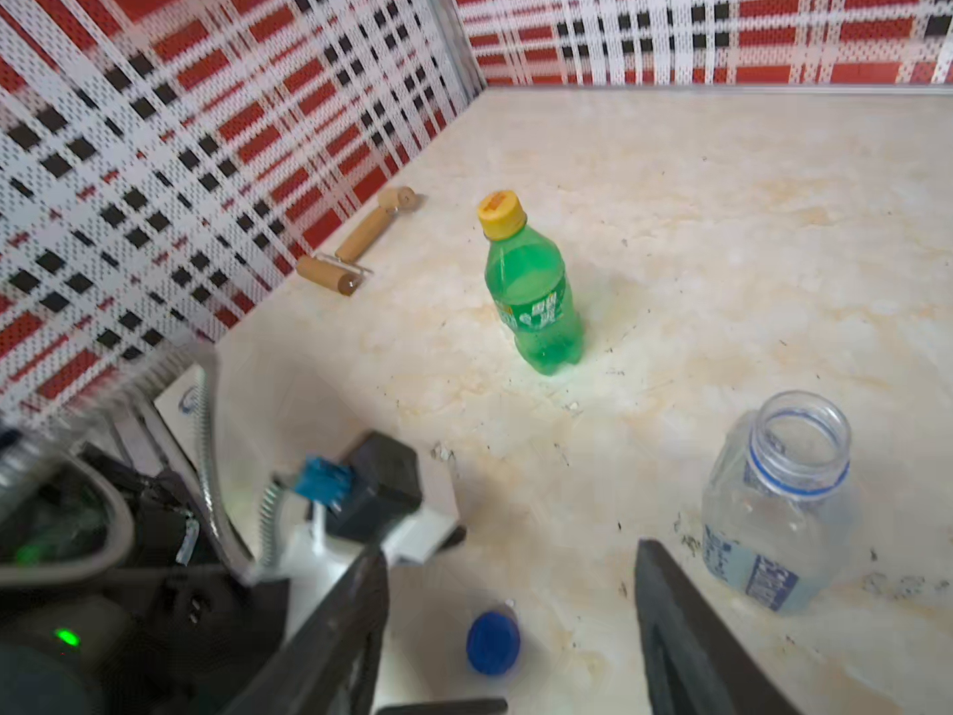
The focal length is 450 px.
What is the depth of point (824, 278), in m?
0.38
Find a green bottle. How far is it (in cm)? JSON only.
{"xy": [534, 300], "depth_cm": 32.9}
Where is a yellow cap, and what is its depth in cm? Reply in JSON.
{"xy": [502, 213], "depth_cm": 29.9}
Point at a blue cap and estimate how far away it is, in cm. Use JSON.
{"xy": [492, 641], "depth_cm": 28.5}
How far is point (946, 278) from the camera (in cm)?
34.3
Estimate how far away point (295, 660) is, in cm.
6.5
